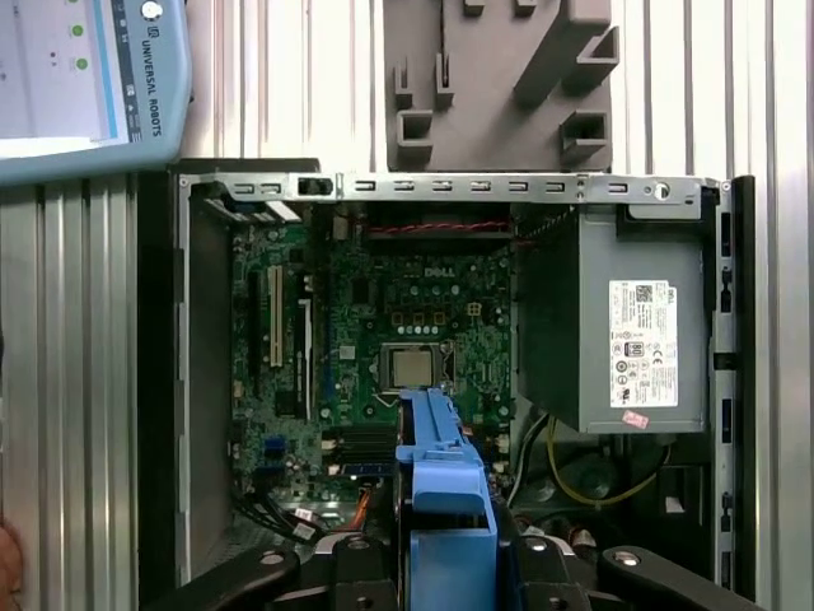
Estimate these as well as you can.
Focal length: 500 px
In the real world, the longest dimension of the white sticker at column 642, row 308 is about 7.7 centimeters.
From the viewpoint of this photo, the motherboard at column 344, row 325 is 44.1 centimeters away.
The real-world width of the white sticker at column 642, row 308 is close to 4.2 centimeters.
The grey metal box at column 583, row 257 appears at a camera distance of 30.6 centimeters.
